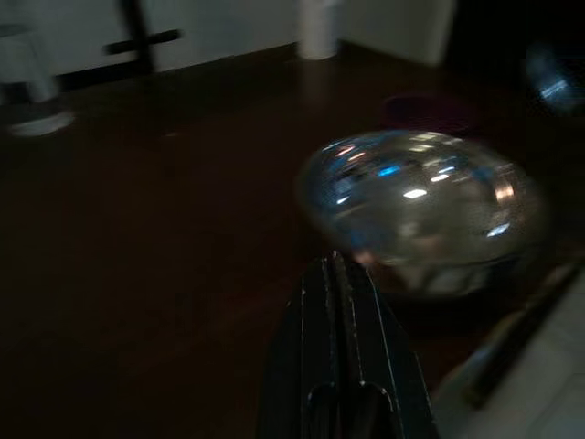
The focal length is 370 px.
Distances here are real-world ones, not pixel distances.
Report the point-to-point distance between pixel [441, 156] and pixel [462, 185]. Answer in a sentence.
=> The real-world distance between pixel [441, 156] and pixel [462, 185] is approximately 3.1 cm.
Report the point-to-point distance between pixel [365, 343] and pixel [390, 406]. Answer in a sentence.
=> The real-world distance between pixel [365, 343] and pixel [390, 406] is approximately 1.2 cm.
Report the point-to-point distance between pixel [476, 236] and pixel [471, 353]. Answer in a sentence.
=> The real-world distance between pixel [476, 236] and pixel [471, 353] is approximately 7.4 cm.
Who is nearer to the camera, pixel [390, 406] or pixel [244, 277]? Answer in a sentence.
=> Of pixel [390, 406] and pixel [244, 277], the lower depth value goes to pixel [390, 406].
I want to know how far pixel [471, 353] is from the camera. Tell me briefly.
=> Looking through the camera, pixel [471, 353] is about 22.7 cm away.
